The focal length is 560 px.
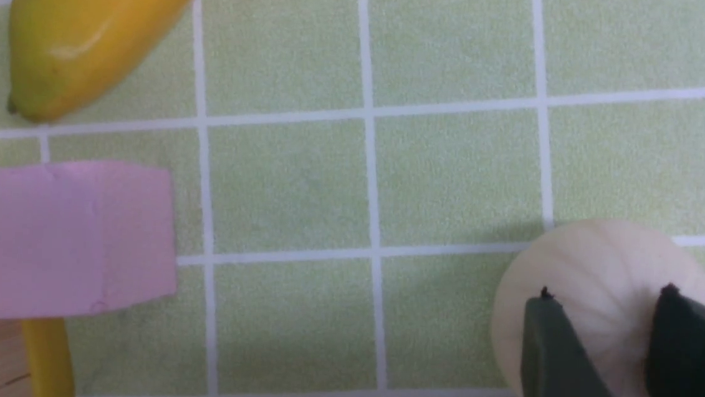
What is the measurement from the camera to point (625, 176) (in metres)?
0.148

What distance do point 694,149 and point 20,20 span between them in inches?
7.22

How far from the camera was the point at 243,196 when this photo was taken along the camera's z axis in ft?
0.554

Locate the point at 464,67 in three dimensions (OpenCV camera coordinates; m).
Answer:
(0.032, -0.037, 0.158)

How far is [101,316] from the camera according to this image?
0.178m

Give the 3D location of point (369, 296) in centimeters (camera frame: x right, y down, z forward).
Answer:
(0.5, 2.8, 16.3)

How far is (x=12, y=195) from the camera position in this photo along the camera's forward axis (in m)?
0.145

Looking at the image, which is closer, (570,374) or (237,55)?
(570,374)

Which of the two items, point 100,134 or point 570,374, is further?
point 100,134

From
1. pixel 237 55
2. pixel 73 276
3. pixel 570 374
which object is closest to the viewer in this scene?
pixel 570 374

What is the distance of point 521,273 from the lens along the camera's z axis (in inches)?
5.51

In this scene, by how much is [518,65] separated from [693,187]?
56 millimetres

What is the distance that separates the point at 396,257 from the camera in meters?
0.161

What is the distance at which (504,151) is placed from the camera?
0.508ft

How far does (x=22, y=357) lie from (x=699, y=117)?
0.190m

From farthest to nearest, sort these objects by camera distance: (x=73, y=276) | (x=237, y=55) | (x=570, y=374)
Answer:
1. (x=237, y=55)
2. (x=73, y=276)
3. (x=570, y=374)

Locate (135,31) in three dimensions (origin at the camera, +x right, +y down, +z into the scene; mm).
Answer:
(-57, -44, 154)

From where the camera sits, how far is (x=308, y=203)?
16.6 centimetres

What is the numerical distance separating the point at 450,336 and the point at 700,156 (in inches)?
3.25

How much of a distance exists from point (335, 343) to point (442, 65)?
0.281ft

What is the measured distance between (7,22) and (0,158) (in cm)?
4.2

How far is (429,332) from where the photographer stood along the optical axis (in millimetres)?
160
